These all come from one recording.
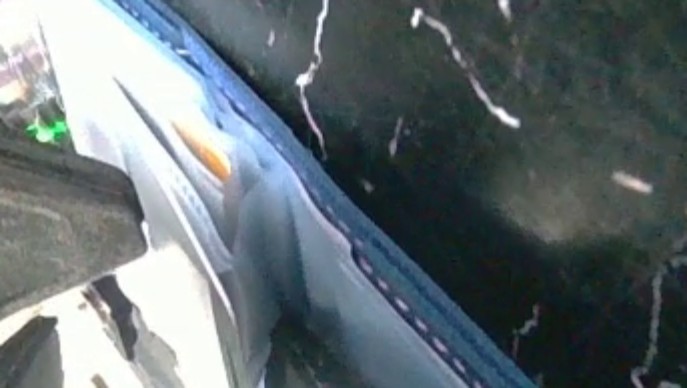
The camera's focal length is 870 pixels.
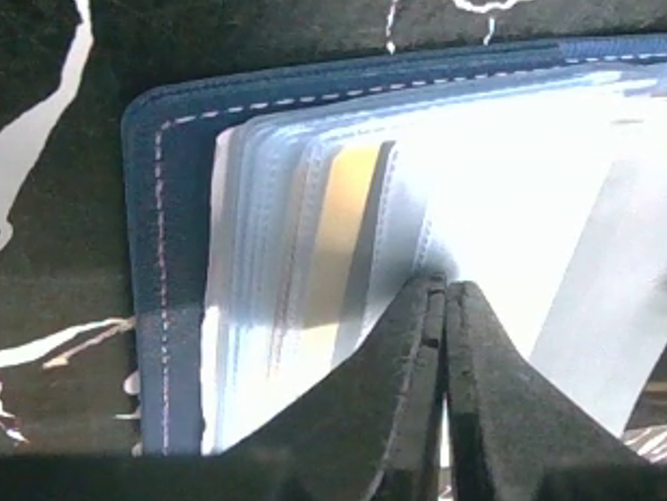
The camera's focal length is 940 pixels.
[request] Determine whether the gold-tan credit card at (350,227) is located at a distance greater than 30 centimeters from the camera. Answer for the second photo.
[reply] no
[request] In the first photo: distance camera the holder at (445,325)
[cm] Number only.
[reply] 9.8
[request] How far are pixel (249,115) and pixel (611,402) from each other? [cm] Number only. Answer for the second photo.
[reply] 11.4
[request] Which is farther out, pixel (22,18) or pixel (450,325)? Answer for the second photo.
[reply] pixel (450,325)
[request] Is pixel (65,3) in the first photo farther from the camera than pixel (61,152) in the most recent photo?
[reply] yes
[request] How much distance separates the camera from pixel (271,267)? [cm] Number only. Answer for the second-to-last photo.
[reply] 12.7
